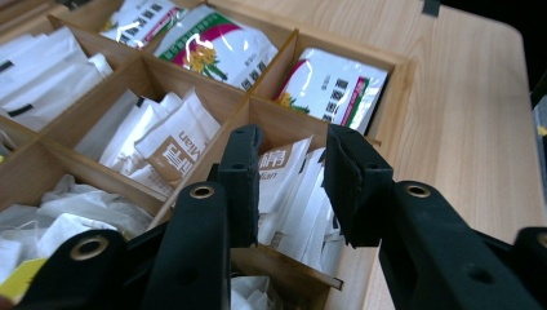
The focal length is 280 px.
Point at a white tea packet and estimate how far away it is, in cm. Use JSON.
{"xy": [333, 87], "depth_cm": 17.4}
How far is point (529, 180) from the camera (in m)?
0.226
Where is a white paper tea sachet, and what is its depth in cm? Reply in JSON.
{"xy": [172, 146], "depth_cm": 14.3}
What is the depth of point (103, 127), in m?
0.149
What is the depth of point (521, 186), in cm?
22.1
